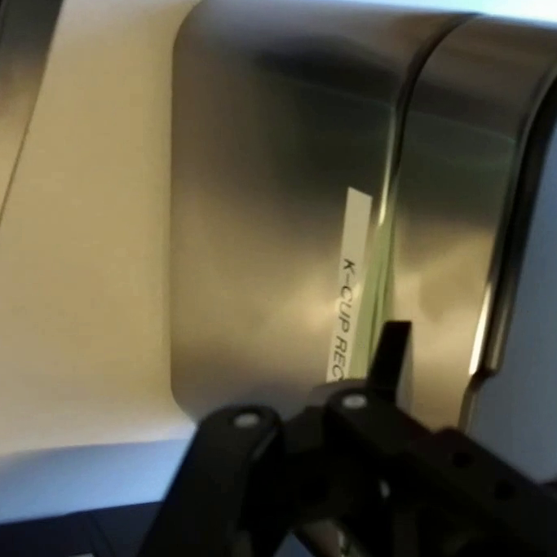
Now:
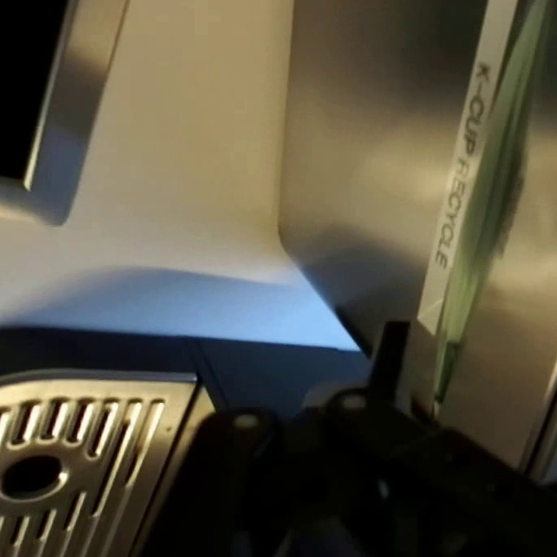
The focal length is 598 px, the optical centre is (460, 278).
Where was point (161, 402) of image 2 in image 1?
out of view
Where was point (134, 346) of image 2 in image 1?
[21, 535]
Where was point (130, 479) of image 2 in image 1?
out of view
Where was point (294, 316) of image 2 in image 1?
hidden
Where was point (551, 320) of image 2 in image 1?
hidden
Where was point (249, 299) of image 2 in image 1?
[145, 460]
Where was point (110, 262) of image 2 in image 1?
out of view
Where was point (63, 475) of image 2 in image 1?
out of view
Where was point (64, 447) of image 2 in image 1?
out of view
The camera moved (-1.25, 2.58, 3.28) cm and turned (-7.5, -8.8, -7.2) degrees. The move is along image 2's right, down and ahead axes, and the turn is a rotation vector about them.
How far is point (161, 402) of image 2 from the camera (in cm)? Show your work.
Same point in image 1: out of view, so can't triangulate
Depth ≈ 30.4 cm
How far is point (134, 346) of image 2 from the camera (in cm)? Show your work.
Same point in image 1: (21, 535)
Lens distortion: small
Corrected for the turn = (21, 535) rotated by (7.5, 8.8, 7.2) degrees = (142, 384)
Parallax in y = 384 - 346 = 38 px
Pixels from centre = 384 - 278 = 106 px
Depth = (focal length × move down - pixels from centre × move ahead) / parallax = (598 × 2.58 - 106 × 3.28) / 38 = (1542.84 - 347.68) / 38 = 1195.16 / 38 = 31.5 cm
